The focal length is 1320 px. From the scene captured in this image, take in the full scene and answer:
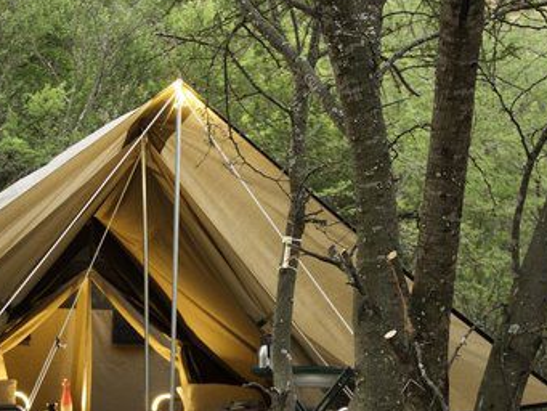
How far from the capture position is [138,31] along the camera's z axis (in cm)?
1165

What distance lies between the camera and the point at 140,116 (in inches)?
253

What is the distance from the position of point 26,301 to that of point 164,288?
0.91 meters

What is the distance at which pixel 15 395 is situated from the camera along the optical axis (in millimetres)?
8681

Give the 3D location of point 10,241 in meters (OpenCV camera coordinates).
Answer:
(-1.29, 0.18, 6.37)

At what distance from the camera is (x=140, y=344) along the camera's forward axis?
33.8 ft

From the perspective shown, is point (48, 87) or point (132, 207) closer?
point (132, 207)

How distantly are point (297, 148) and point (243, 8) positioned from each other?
2.63 ft

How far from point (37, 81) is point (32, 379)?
3.26m

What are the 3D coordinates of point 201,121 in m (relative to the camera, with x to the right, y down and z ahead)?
(-0.36, -0.41, 6.49)

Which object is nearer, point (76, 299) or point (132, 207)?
point (132, 207)

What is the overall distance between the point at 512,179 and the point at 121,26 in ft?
11.9

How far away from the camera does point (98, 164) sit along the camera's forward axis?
6.50m

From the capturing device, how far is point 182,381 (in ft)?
30.0

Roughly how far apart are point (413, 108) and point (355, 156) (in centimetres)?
740

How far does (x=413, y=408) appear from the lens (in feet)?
11.6

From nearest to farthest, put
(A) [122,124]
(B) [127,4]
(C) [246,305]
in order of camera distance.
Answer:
(A) [122,124] → (C) [246,305] → (B) [127,4]

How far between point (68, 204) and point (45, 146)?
423 cm

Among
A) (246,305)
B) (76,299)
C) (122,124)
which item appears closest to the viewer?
(122,124)

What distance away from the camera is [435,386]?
3477 millimetres

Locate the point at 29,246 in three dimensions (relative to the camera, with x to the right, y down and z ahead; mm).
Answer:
(-1231, 206, 6594)

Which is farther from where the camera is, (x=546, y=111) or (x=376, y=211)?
(x=546, y=111)

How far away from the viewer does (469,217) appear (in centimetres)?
1083
